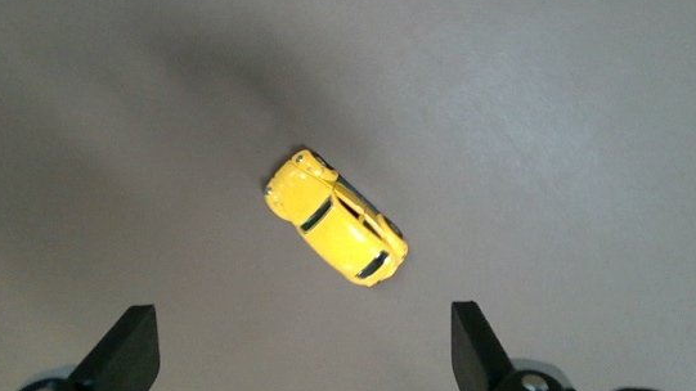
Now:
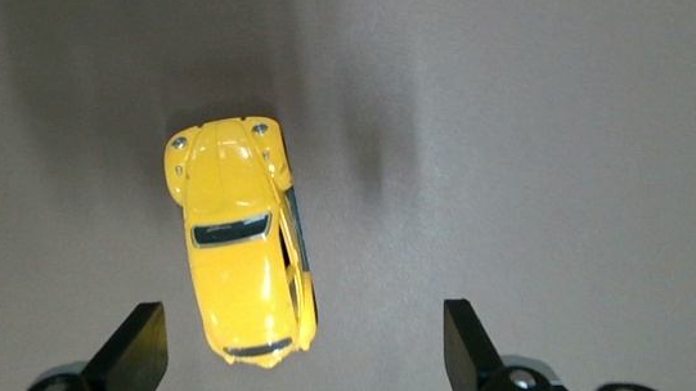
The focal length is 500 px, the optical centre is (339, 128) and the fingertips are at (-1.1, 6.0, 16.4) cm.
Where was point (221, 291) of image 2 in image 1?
[336, 247]
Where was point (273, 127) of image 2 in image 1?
[306, 154]
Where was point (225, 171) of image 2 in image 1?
[297, 190]
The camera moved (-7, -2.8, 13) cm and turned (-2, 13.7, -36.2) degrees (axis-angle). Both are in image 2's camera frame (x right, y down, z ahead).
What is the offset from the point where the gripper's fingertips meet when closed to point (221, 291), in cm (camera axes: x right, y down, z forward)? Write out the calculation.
Match in image 1: (336, 247)
Lens distortion: small
Corrected for the turn = (336, 247) rotated by (2, -13.7, 36.2) degrees = (154, 172)
Parallax in y = 172 - 291 = -119 px
Pixels from centre = 172 - 128 = 44 px
Depth = (focal length * move down - pixels from centre * move ahead) / parallax = (500 * (-2.8) - 44 * 13) / (-119) = (-1400 - 572) / (-119) = -1972 / (-119) = 16.6 cm
Right of the camera = (x - centre x) * depth / focal length = (221 - 339) * 16.6 / 500 = -3.9 cm
Down from the camera = (y - centre y) * depth / focal length = (291 - 128) * 16.6 / 500 = 5.4 cm
Offset = (right, down, depth) - fingertips = (-3.9, 5.4, 16.6) - (-1.1, 6.0, 16.4) = (-2.8, -0.6, 0.2) cm
Between the fingers? maybe
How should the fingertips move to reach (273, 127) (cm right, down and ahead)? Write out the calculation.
Match in image 1: (306, 154)
Lens distortion: small
Corrected for the turn = (306, 154) rotated by (2, -13.7, 36.2) degrees = (186, 75)
Parallax in x = 186 - 273 = -87 px
Pixels from centre = 186 - 339 = -153 px
Depth = (focal length * move right - pixels from centre * move ahead) / parallax = (500 * (-7) - (-153) * 13) / (-87) = (-3500 - (-1989)) / (-87) = -1511 / (-87) = 17.4 cm
Right of the camera = (x - centre x) * depth / focal length = (273 - 339) * 17.4 / 500 = -2.3 cm
Down from the camera = (y - centre y) * depth / focal length = (127 - 128) * 17.4 / 500 = 0.0 cm
Offset = (right, down, depth) - fingertips = (-2.3, 0.0, 17.4) - (-1.1, 6.0, 16.4) = (-1.2, -6.0, 1.0) cm
Between the fingers? no
